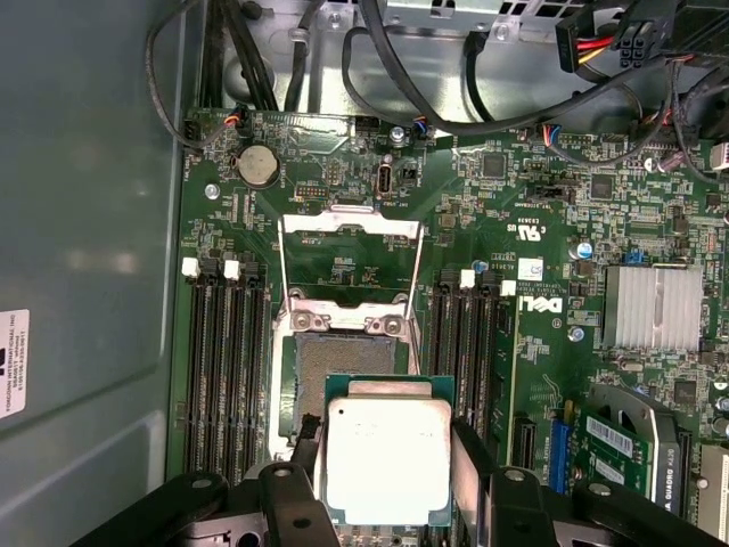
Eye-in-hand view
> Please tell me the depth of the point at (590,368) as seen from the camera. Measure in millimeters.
239 mm.
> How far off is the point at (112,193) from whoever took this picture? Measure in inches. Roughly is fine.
7 in.
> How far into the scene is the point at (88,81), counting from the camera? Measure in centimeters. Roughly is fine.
15 cm.
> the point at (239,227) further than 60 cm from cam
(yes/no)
No.
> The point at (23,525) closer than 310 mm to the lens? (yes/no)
Yes.
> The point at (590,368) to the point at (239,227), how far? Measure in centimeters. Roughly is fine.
20 cm.
